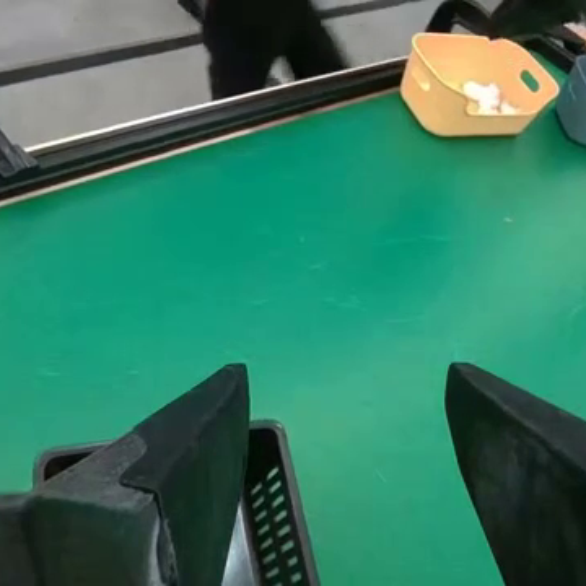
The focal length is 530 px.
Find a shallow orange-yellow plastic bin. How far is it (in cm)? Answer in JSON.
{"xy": [451, 59], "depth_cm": 58.7}
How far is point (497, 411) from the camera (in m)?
0.08
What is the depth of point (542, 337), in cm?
42.7
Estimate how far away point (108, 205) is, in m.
0.39
